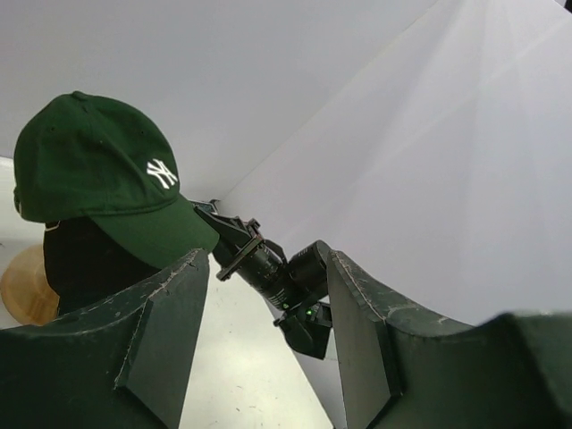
the wooden stand located at (25, 288) vs the spot at (471, 252) nearer: wooden stand located at (25, 288)
depth to the spot at (331, 118) (millimeters): 971
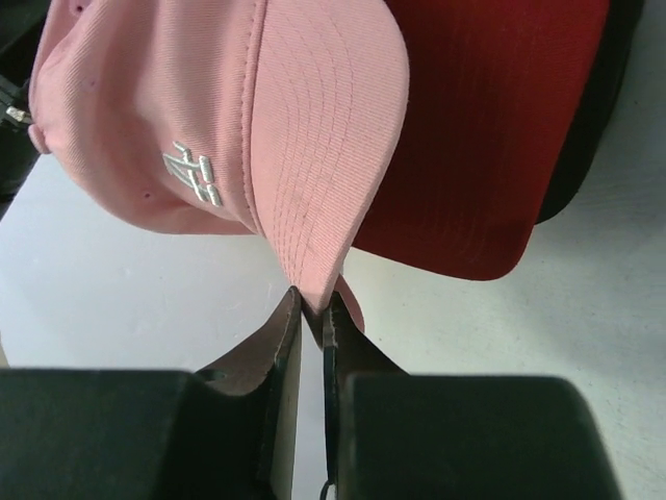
the spot at (369, 364) vs the spot at (184, 95) nearer: spot at (369, 364)
depth to the spot at (62, 316) (millimeters): 755
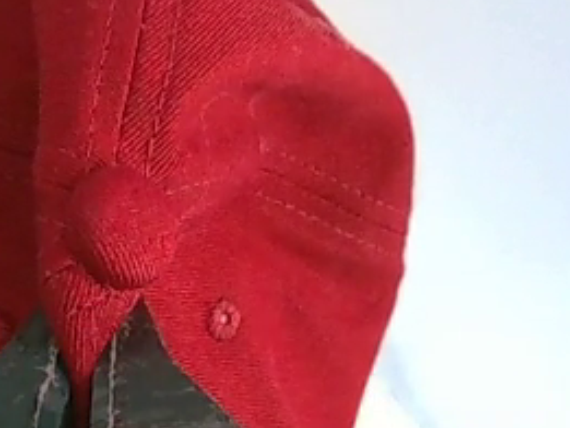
the spot at (215, 90) vs the spot at (352, 341) nearer: spot at (215, 90)
depth to the spot at (313, 99) (millimeters): 164
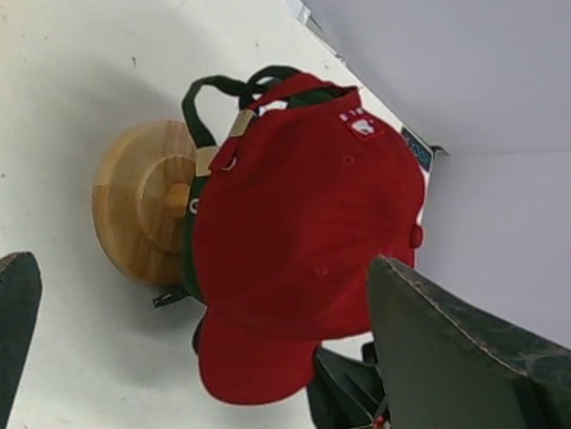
the red hat located at (303, 213) vs the stand located at (140, 201) nearer: red hat
depth to the spot at (395, 225) (millimeters): 396
